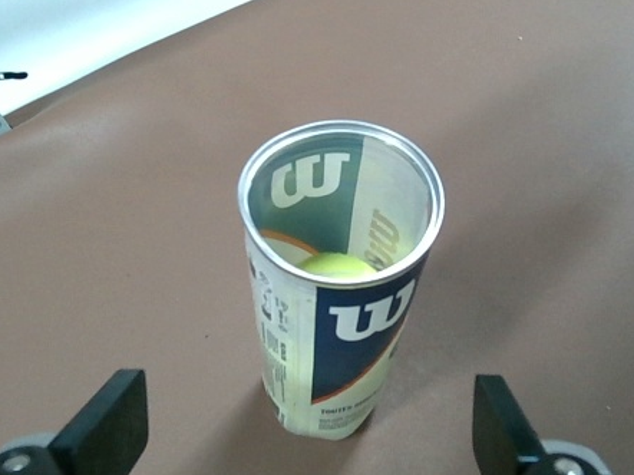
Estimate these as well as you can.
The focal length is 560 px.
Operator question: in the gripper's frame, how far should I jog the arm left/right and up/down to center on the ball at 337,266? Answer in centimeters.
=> right 0.6 and up 2.0
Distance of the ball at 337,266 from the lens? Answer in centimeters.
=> 26.3
